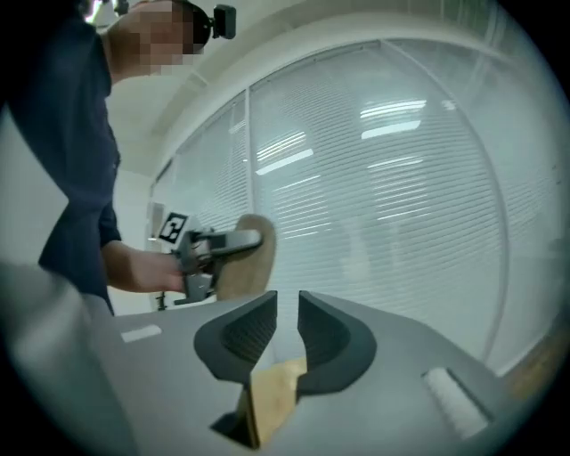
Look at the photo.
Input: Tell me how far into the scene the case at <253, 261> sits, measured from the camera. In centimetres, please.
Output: 19.6
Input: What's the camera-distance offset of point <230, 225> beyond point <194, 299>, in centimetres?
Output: 49.3
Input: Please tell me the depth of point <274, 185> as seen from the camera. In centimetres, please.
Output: 57.9
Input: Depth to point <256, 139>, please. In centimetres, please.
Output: 66.7
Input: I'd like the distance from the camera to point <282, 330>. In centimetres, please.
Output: 49.0
